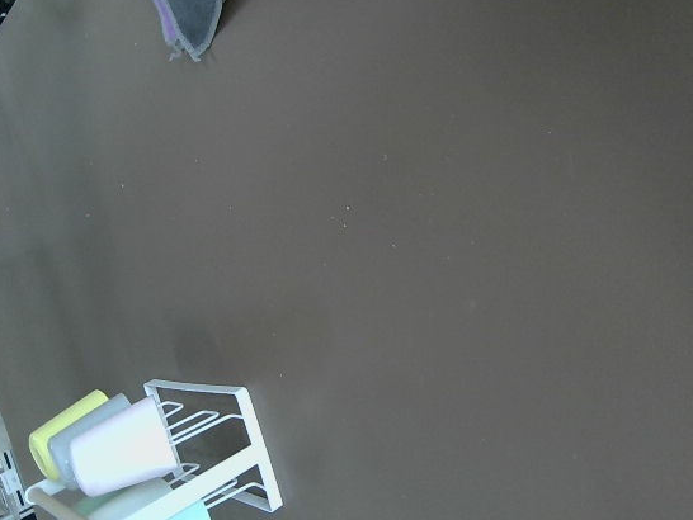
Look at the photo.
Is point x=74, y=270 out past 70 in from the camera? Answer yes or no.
No

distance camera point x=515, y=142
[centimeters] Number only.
31.9

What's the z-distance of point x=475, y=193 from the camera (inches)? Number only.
13.6

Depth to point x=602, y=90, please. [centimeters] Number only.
28.1

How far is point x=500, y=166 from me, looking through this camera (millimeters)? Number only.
330

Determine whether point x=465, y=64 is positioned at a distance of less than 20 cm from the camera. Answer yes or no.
No

